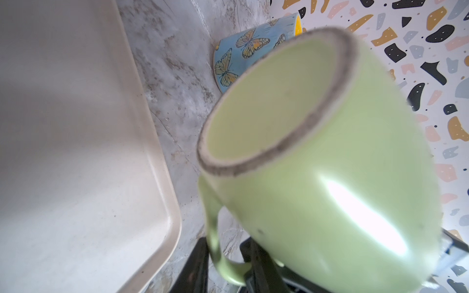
which direction should the robot hand go, and how much, to face the butterfly mug at x=240, y=49 straight on
Use cm.
right 1.1, up 10.3
From the tips of the fingers, how far forward along the approach axis is the butterfly mug at x=240, y=49? Use cm. Number only.
17.9
